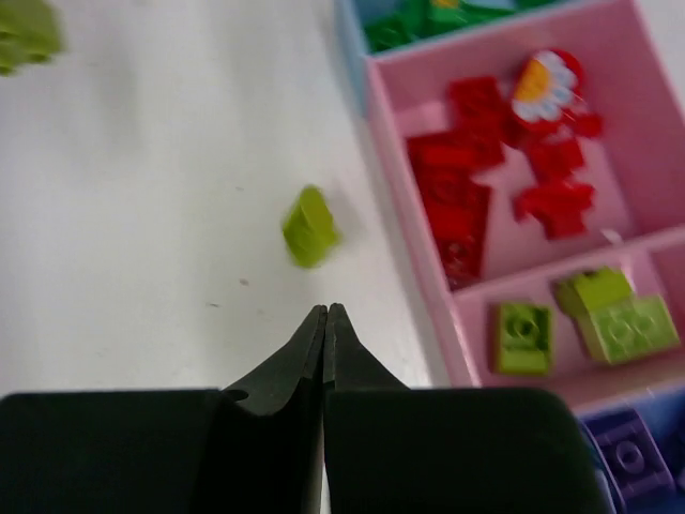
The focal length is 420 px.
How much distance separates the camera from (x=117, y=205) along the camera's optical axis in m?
0.318

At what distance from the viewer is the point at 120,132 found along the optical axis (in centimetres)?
32.7

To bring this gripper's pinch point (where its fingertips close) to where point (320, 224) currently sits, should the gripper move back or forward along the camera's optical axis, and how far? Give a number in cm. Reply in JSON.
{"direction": "forward", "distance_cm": 12.1}

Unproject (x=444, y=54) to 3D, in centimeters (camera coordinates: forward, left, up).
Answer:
(26.5, -6.3, 13.0)

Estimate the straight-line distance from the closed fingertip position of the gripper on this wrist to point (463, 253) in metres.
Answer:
0.153

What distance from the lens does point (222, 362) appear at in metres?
0.298

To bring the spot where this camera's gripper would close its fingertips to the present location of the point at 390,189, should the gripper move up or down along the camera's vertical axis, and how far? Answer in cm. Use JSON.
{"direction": "up", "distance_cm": 7.1}

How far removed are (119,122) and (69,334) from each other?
0.542 ft

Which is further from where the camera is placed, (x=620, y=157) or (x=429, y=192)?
(x=620, y=157)

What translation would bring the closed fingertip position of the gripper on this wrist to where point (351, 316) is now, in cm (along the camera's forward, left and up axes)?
(15.0, -1.0, -2.0)

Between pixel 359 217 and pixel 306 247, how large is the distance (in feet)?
0.163

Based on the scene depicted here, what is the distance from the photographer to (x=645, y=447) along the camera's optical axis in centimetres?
23.8

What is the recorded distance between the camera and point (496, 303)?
0.291 meters

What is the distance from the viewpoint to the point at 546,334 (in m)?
0.266

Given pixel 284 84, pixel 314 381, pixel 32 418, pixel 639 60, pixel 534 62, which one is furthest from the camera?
pixel 284 84

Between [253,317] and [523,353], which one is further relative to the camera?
[253,317]

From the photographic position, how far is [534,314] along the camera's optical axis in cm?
27.1

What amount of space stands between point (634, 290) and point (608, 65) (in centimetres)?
15.3

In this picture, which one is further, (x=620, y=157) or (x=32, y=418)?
(x=620, y=157)

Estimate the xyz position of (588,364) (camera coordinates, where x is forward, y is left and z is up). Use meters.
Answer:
(0.280, -0.162, -0.070)

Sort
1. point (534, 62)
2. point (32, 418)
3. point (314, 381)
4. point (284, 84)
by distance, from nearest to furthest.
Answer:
point (32, 418), point (314, 381), point (534, 62), point (284, 84)

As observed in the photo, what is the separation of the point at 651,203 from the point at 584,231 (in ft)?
0.146

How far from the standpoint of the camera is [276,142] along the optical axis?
0.320 m

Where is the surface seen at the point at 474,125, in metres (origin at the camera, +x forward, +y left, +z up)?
(0.287, -0.089, 0.092)

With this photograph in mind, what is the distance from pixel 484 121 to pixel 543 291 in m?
0.124

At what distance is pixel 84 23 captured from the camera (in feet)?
1.123

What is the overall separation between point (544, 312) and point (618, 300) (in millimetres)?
45
